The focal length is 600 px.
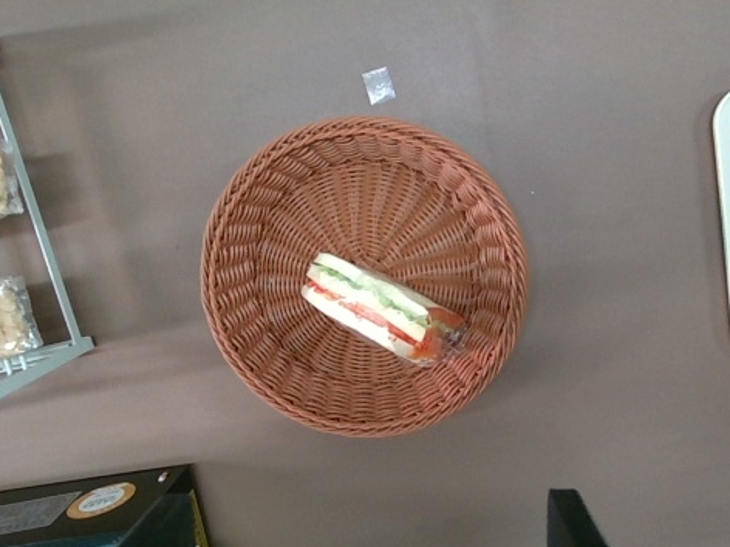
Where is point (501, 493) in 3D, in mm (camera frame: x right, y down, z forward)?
(144, 232, 618)

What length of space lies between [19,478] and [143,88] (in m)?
0.441

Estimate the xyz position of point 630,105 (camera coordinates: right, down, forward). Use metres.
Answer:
(0.248, -0.157, 0.542)

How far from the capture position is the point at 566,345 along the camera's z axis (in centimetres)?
58.5

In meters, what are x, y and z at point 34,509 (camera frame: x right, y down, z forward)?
(-0.322, 0.231, 0.608)

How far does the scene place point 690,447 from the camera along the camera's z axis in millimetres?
587

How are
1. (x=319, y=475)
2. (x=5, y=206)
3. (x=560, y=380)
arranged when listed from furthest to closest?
(x=319, y=475) > (x=560, y=380) > (x=5, y=206)

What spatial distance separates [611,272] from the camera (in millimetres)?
569

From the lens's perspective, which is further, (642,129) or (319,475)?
(319,475)

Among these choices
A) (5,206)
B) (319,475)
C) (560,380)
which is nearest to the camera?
(5,206)

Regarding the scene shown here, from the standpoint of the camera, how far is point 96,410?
25.78 inches

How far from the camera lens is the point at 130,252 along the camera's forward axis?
62.2 centimetres

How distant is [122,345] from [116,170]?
0.178 metres

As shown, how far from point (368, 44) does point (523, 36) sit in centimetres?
14.3

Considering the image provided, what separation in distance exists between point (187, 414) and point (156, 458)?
62mm

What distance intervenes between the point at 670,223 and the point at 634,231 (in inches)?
1.35

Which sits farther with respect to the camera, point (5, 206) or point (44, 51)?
point (44, 51)

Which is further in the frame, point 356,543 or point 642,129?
point 356,543

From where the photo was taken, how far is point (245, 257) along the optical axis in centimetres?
58.3

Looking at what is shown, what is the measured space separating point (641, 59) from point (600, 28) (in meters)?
0.047

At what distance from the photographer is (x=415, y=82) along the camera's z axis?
56.3 cm

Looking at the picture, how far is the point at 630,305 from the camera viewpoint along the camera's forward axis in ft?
1.874

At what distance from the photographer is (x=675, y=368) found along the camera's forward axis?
576 mm
